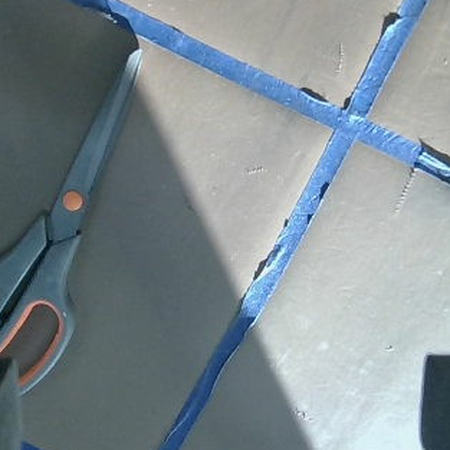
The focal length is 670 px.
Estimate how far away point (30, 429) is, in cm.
37.9
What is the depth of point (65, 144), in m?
0.336
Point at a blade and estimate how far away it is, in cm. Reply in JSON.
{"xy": [107, 125], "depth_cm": 32.8}
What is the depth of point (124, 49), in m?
0.321
